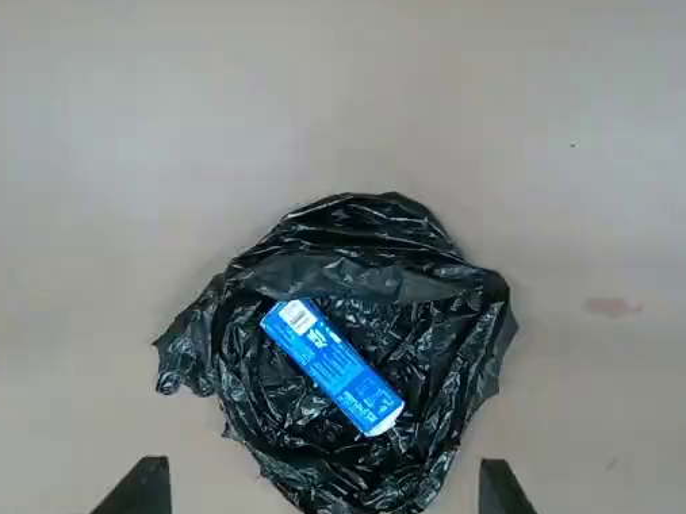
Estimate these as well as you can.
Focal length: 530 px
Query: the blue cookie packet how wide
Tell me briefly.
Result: Something like 56 millimeters.
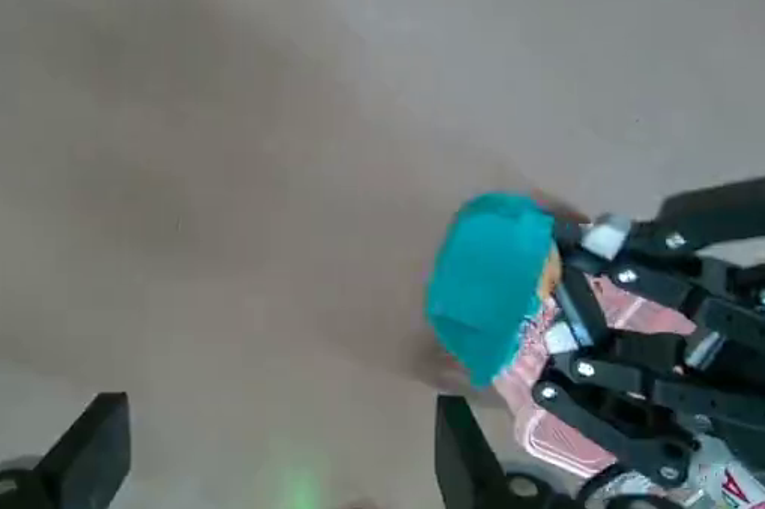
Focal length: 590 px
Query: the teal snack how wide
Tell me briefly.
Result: Something like 47 millimeters.
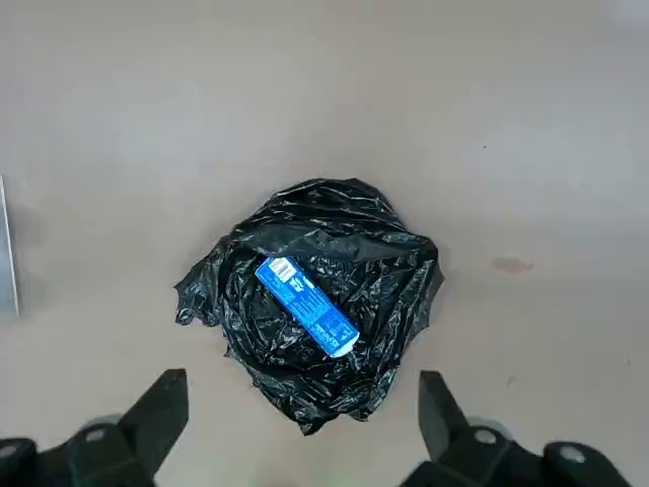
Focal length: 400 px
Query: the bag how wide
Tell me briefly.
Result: Something like 332 millimeters.
